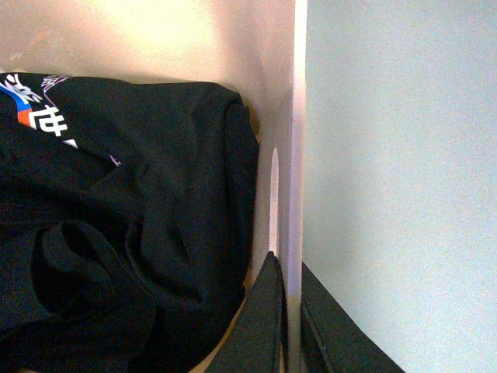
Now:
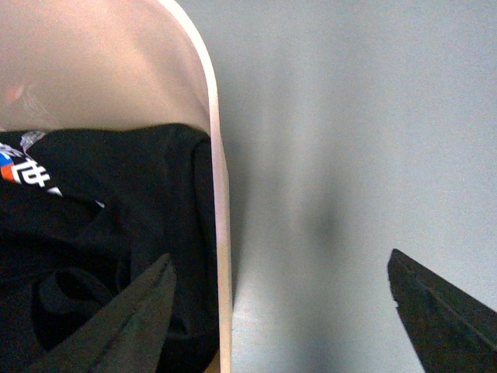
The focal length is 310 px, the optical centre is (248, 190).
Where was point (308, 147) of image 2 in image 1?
[307, 158]
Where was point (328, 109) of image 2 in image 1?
[326, 123]
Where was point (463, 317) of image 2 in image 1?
on the gripper
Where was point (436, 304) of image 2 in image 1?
on the gripper
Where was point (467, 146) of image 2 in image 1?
[456, 161]
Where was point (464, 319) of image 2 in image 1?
on the gripper
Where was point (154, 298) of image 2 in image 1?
on the gripper
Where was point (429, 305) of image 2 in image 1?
on the gripper
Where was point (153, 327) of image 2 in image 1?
on the gripper
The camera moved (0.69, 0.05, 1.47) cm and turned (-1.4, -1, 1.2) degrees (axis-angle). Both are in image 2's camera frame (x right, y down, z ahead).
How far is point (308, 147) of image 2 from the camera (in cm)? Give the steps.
Match in image 1: (307, 158)
Lens distortion: small
Corrected for the turn = (307, 158) rotated by (1.4, 1, -1.2) degrees = (312, 149)
Parallax in x = 312 - 308 = 4 px, too small to triangulate
Estimated depth ≈ 33.4 cm
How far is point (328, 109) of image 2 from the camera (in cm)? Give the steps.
Match in image 1: (326, 123)
Lens distortion: small
Corrected for the turn = (326, 123) rotated by (1.4, 1, -1.2) degrees = (331, 113)
Parallax in y = 113 - 109 = 4 px, too small to triangulate
Estimated depth ≈ 33.8 cm
